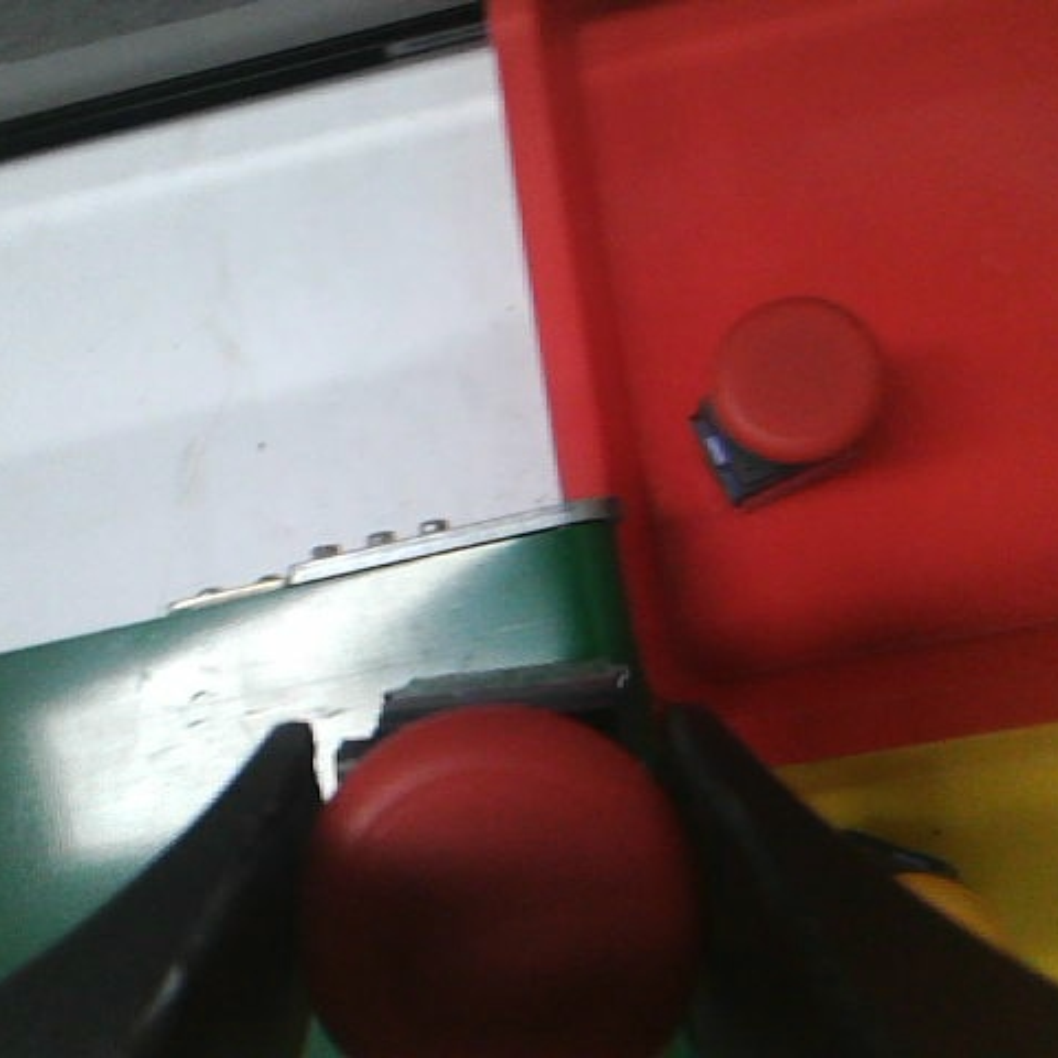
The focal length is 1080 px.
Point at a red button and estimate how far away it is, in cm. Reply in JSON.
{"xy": [799, 362], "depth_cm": 24.3}
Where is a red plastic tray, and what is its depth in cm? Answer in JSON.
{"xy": [964, 175], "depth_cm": 32.2}
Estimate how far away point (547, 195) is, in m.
0.312
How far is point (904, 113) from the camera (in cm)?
32.8
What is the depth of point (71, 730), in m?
0.265
